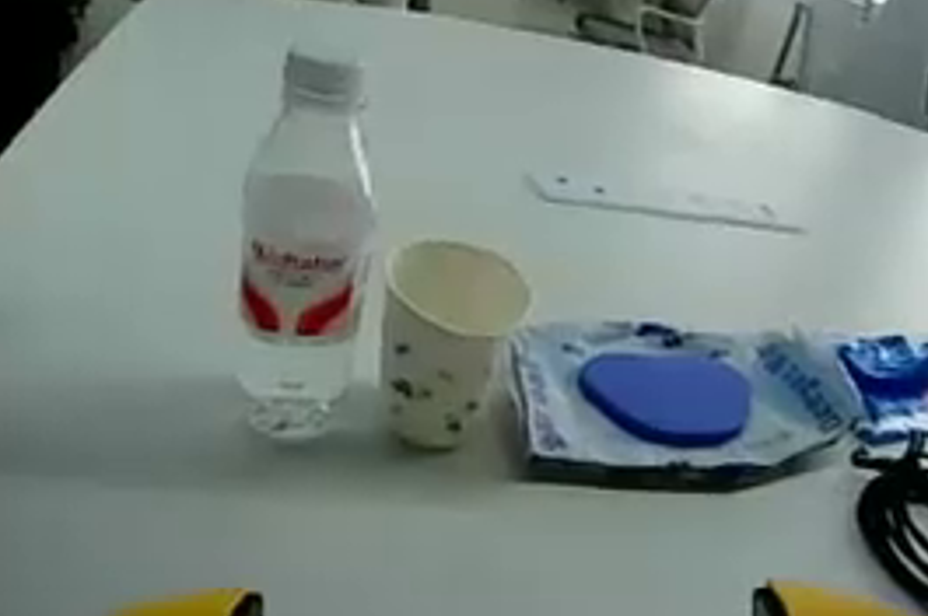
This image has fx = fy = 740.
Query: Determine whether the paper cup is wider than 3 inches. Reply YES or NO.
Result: NO
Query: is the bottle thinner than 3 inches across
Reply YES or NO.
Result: YES
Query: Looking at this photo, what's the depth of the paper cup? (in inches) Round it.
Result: Looks like 14 inches.
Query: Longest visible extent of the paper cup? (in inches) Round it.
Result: Roughly 4 inches.
